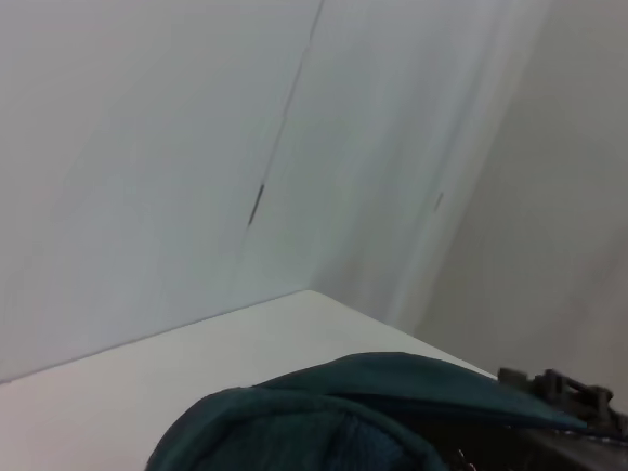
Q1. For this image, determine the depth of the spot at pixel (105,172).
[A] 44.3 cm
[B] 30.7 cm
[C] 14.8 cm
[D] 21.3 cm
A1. A

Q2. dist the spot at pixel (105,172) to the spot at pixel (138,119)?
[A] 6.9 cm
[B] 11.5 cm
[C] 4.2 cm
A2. C

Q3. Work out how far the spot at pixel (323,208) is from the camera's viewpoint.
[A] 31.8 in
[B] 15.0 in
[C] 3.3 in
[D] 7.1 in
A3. A

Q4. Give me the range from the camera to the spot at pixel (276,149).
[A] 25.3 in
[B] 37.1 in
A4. A

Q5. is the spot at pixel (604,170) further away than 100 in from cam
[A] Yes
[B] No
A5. B

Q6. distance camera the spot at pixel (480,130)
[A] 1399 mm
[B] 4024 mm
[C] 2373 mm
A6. A

